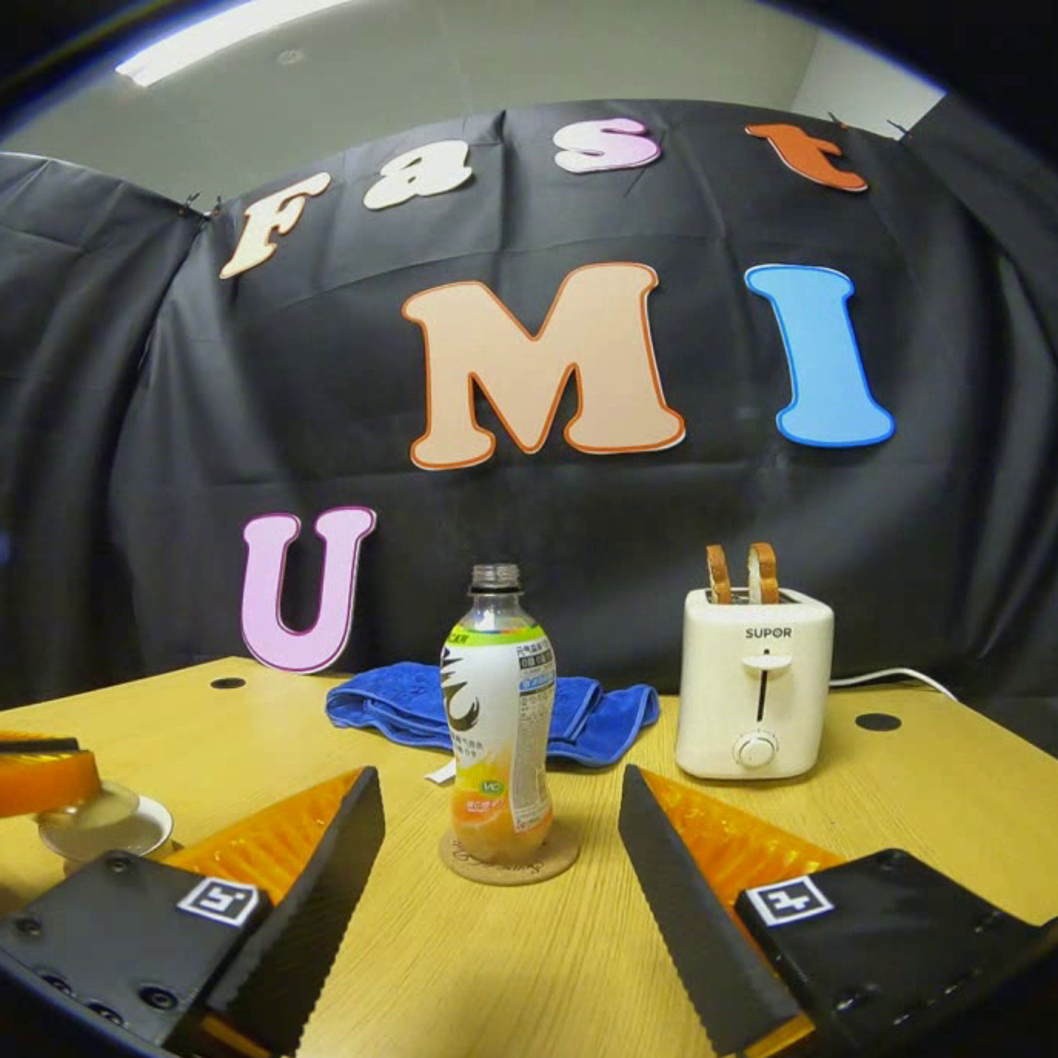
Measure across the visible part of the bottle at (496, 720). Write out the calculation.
True size: about 6.3 cm
Edges: (446, 722), (551, 719)
Size in the image = sqrt((551 - 446)^2 + (722 - 719)^2) = 105 px
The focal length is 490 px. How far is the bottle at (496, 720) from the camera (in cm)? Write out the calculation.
Distance from the camera = focal length * true size / size in the image = 490 * 6.3 / 105 = 29.4 cm
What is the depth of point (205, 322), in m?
0.891
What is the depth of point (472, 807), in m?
0.281
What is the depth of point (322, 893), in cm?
7.7
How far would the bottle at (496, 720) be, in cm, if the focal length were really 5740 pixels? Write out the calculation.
Distance from the camera = focal length * true size / size in the image = 5740 * 6.3 / 105 = 344.4 cm
